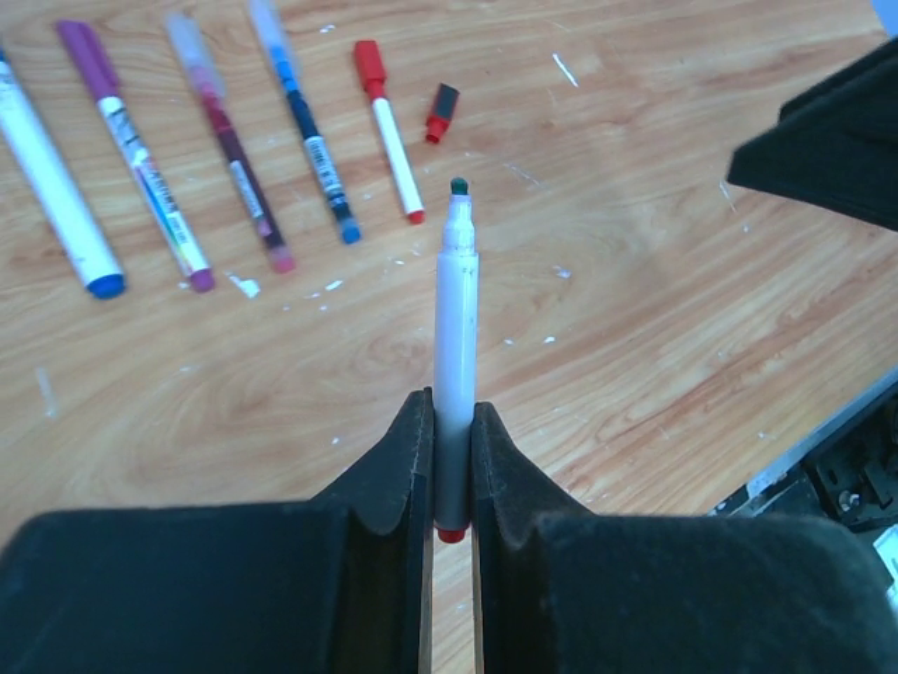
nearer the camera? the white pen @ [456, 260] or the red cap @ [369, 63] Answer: the white pen
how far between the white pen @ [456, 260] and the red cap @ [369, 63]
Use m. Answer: ~0.236 meters
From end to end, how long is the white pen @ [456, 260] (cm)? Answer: ~8.1 centimeters
